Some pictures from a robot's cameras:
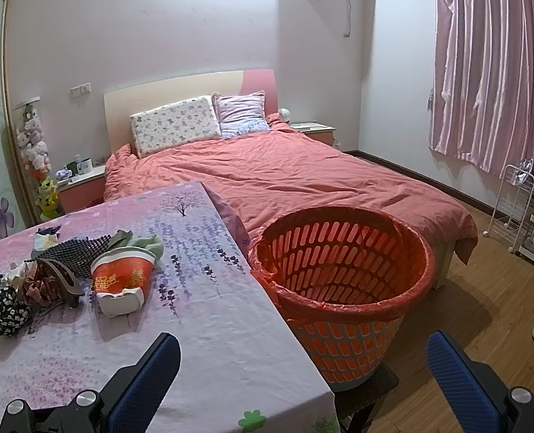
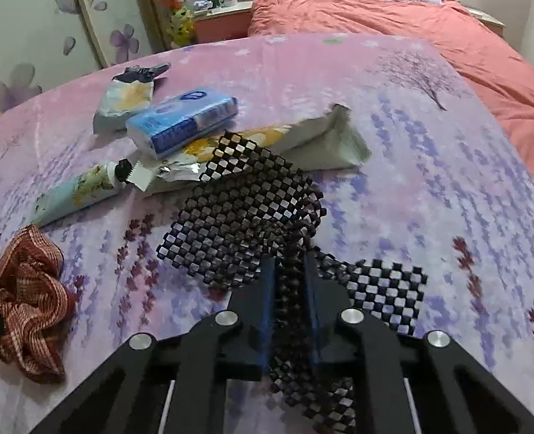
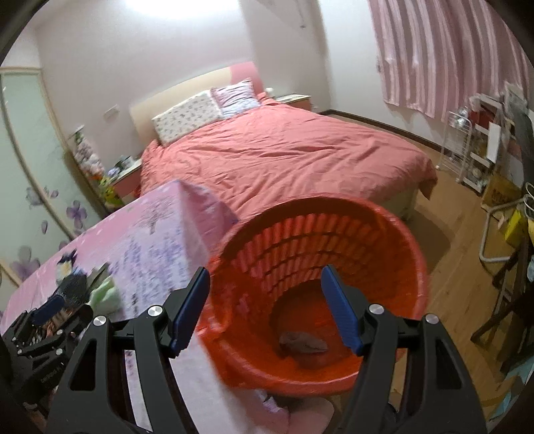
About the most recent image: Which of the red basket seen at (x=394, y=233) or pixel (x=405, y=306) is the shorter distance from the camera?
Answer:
pixel (x=405, y=306)
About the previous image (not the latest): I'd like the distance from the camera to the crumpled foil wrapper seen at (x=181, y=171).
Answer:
0.153 meters
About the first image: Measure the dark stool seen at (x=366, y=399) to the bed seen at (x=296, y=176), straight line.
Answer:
1.120 meters
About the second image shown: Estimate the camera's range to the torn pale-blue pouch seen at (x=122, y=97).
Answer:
0.216 meters
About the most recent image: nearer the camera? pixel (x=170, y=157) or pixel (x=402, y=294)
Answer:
pixel (x=402, y=294)
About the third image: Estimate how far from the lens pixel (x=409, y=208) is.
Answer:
0.959 meters
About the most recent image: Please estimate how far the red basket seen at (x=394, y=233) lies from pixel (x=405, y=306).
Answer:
0.098 meters
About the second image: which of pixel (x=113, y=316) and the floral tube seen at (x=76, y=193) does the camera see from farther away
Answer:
the floral tube seen at (x=76, y=193)
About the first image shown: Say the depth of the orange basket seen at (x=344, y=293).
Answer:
0.579 meters
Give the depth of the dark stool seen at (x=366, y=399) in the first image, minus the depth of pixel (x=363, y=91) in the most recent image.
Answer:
-1.597 meters
